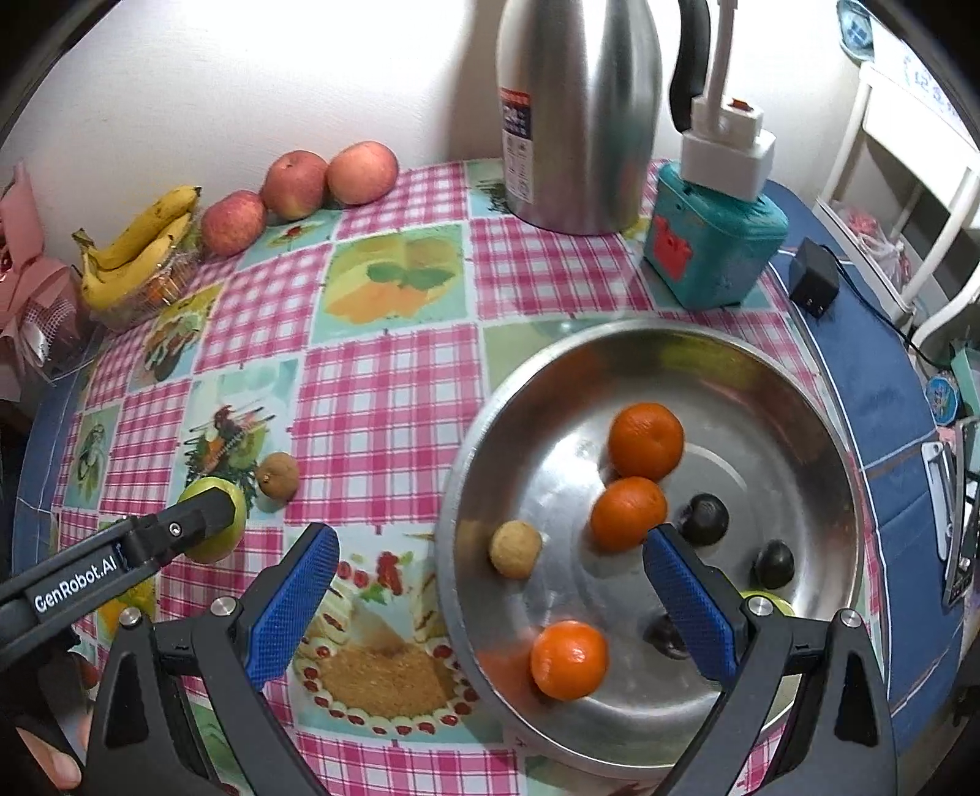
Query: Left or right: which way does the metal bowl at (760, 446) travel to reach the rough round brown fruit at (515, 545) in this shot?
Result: Left
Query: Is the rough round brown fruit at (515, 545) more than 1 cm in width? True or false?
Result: True
